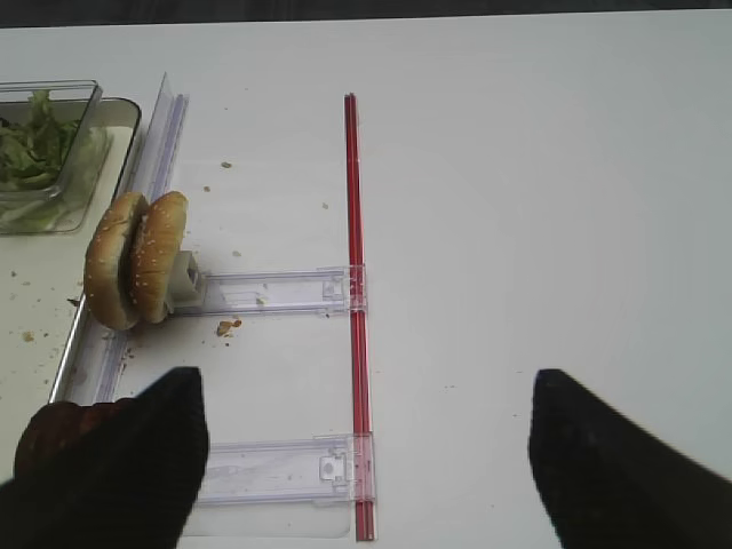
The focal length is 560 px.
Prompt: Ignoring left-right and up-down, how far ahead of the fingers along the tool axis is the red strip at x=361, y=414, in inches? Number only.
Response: 7.6

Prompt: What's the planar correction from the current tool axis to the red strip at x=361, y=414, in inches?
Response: 0.1 left / 5.8 down

